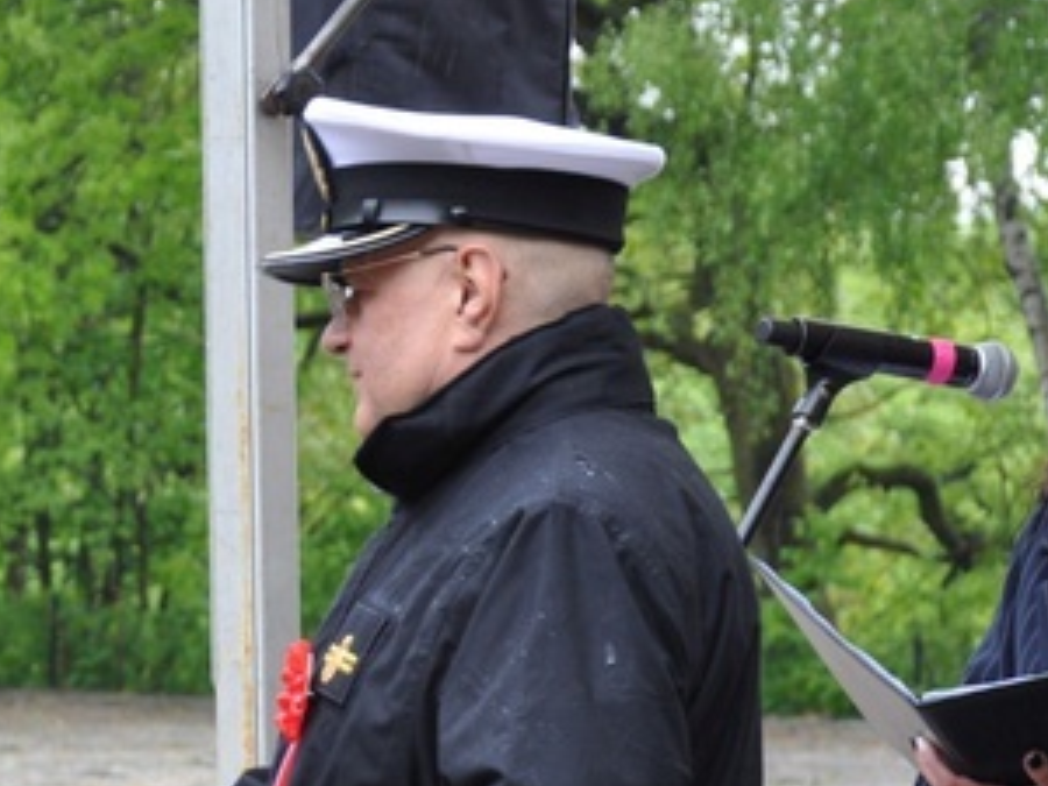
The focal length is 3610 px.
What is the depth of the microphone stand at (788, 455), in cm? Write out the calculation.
Edge pixels: (861, 368), (741, 548)
Physical size parallel to the image plane ≈ 26.6 cm
Size in pixels = √((861 − 741)² + (548 − 368)²) = 216 px
Depth = focal length × physical size / size in pixels = 3610 × 26.6 / 216 = 444.6 cm
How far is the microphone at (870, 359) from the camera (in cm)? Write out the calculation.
Edge pixels: (762, 343), (1019, 377)
Physical size parallel to the image plane ≈ 31.8 cm
Size in pixels = √((1019 − 762)² + (377 − 343)²) = 259 px
Depth = focal length × physical size / size in pixels = 3610 × 31.8 / 259 = 443.2 cm
